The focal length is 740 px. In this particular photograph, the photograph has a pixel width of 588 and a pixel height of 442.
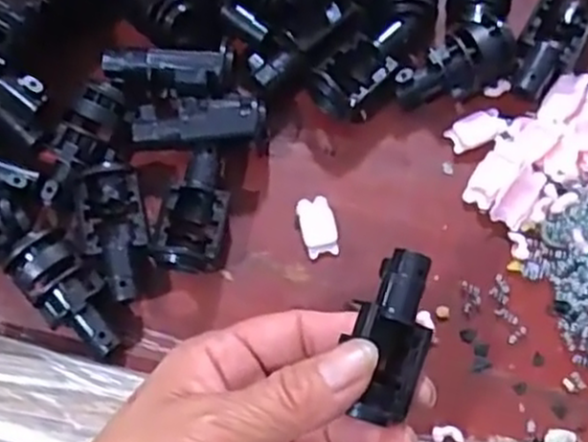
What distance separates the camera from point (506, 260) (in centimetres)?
29.9

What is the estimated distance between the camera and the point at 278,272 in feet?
0.981

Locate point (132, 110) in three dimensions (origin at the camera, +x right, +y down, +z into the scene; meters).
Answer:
(-0.066, -0.045, 0.305)

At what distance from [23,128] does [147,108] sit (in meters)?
0.049

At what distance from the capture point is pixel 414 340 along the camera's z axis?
23.2cm

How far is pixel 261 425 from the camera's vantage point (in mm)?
201

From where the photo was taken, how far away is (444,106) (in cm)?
31.5

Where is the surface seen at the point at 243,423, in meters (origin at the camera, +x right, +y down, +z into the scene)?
(-0.014, 0.055, 0.200)

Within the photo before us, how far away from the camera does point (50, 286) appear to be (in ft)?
0.908

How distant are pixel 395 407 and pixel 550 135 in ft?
0.466

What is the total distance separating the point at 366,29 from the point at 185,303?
13.7 cm

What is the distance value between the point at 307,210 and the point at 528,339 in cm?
10.3

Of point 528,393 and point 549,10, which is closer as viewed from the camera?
point 528,393

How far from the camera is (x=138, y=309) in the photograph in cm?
29.6

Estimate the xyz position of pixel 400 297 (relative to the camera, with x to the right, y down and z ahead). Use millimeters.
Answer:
(33, 24, 229)

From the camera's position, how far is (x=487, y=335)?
0.958ft

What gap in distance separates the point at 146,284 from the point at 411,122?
5.13 inches

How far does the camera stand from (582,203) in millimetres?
298

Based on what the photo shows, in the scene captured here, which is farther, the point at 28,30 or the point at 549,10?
the point at 549,10

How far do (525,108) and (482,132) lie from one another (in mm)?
23
